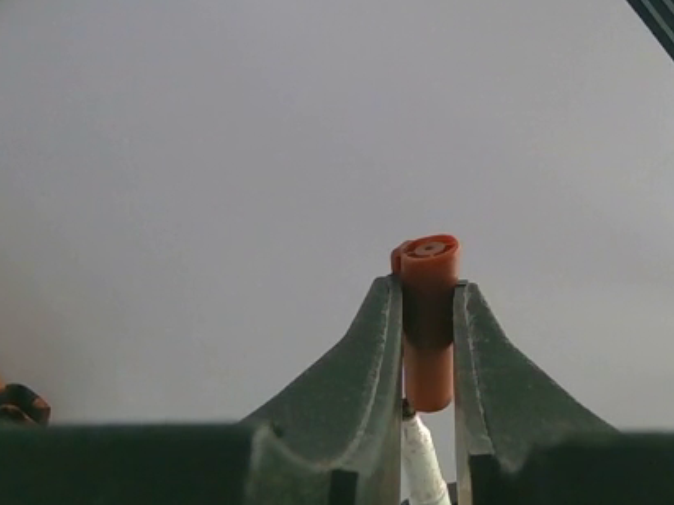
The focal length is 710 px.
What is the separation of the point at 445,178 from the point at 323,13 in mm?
257

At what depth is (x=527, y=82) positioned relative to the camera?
83.9 cm

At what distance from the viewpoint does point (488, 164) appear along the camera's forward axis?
0.849m

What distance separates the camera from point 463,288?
133 mm

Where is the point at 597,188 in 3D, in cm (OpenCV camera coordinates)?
(32.3, -7.8, 83.1)

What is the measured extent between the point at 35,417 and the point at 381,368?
0.845 metres

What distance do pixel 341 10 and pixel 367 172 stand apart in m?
0.205

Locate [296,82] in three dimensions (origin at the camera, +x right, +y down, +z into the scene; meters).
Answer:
(-0.047, -0.212, 0.876)

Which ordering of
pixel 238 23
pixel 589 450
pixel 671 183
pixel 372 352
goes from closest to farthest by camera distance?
pixel 589 450 → pixel 372 352 → pixel 671 183 → pixel 238 23

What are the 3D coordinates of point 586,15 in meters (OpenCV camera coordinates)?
(0.311, -0.297, 0.826)

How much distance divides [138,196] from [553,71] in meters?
0.534

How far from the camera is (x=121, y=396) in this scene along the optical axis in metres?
0.902

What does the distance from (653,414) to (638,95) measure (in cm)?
39.7

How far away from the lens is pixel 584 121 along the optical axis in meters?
0.830

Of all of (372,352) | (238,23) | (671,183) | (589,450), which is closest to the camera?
(589,450)

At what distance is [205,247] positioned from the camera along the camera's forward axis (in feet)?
2.931

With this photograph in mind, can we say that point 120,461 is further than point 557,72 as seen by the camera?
No

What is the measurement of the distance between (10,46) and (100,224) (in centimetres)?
24.5

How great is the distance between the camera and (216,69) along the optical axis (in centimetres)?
88.7

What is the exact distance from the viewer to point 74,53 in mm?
902

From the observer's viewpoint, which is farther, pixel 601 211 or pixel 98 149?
pixel 98 149

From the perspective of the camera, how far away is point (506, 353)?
0.099m
